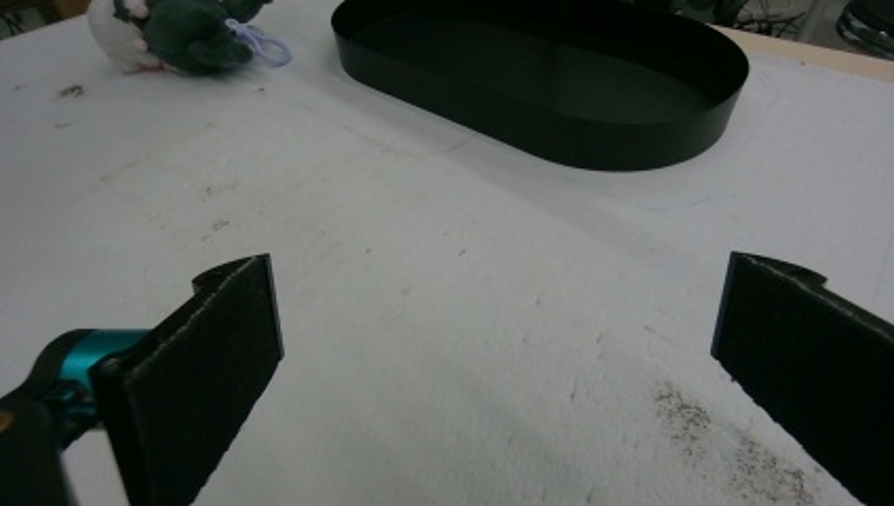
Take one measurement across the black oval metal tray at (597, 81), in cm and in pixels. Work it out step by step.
Actual size ≈ 23.4 cm
Edges: (370, 85), (741, 85)
Size in pixels = 741 - 370 = 371 px
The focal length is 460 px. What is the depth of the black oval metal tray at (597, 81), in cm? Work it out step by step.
Depth = focal length × actual size / size in pixels = 460 × 23.4 / 371 = 29.0 cm
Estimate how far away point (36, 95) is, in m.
0.355
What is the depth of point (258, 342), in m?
0.085
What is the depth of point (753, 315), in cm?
8.3
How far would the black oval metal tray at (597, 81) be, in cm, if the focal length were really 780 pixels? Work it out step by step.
Depth = focal length × actual size / size in pixels = 780 × 23.4 / 371 = 49.2 cm
